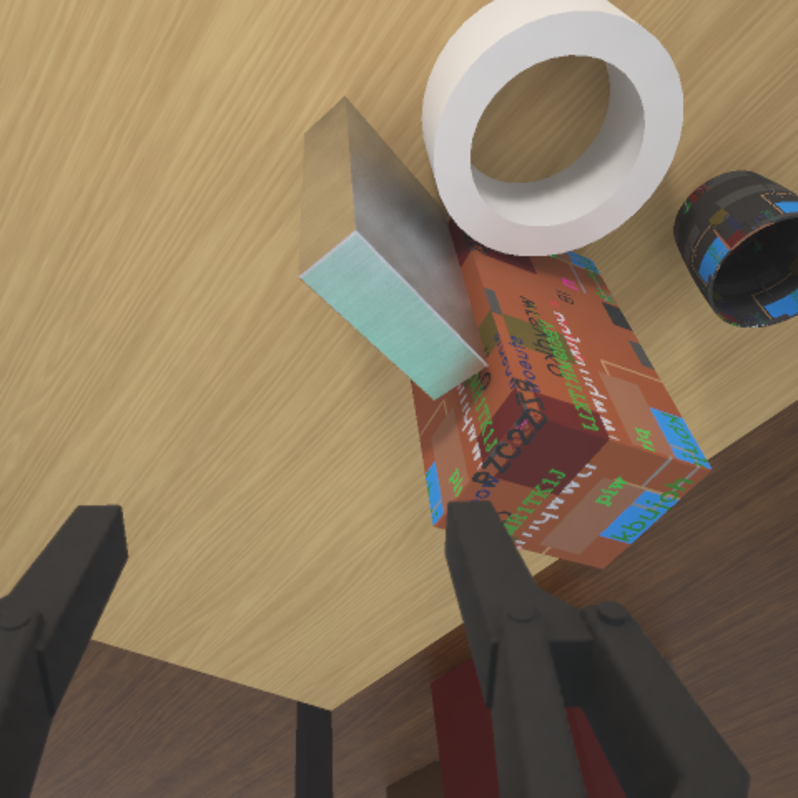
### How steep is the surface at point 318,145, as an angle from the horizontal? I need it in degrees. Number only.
90

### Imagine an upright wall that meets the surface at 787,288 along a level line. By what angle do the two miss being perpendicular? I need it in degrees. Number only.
87

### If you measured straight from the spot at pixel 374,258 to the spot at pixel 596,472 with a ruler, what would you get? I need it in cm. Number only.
12.3

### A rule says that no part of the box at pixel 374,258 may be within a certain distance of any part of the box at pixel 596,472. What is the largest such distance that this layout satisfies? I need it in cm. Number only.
0.6

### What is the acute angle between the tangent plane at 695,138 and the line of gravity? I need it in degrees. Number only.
90

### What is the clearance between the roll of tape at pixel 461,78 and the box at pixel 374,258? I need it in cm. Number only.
0.9

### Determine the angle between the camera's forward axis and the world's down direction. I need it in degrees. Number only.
42

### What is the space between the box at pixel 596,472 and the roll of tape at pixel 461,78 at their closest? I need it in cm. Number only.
0.4

